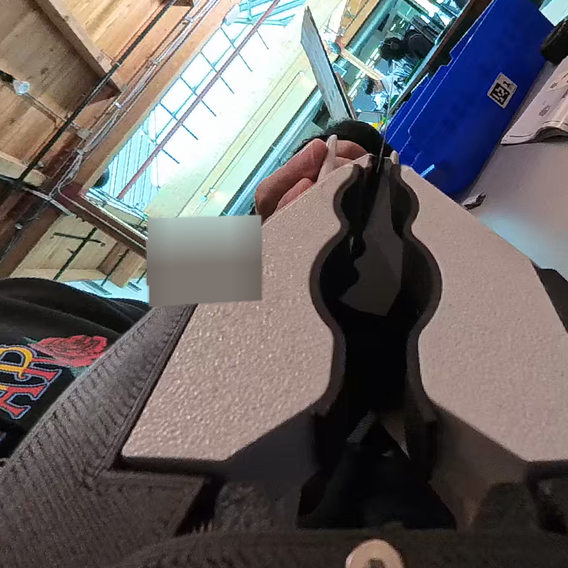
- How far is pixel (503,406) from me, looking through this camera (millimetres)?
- 68 millimetres
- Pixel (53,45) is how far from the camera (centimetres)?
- 465.6 centimetres
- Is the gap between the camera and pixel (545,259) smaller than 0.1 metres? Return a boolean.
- false
